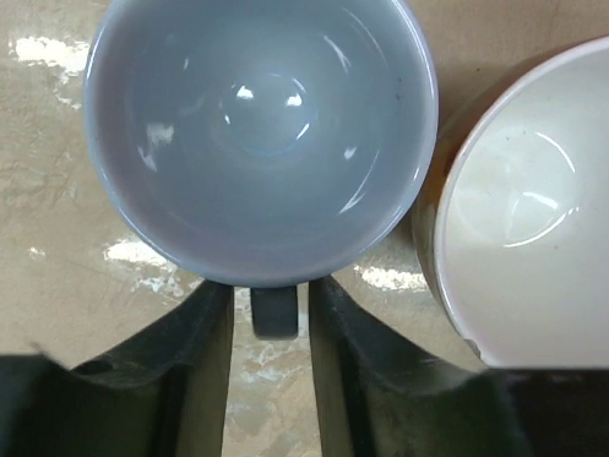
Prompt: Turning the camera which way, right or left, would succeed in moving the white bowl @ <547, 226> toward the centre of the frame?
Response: right

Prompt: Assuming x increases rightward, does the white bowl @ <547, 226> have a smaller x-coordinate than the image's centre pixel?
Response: no

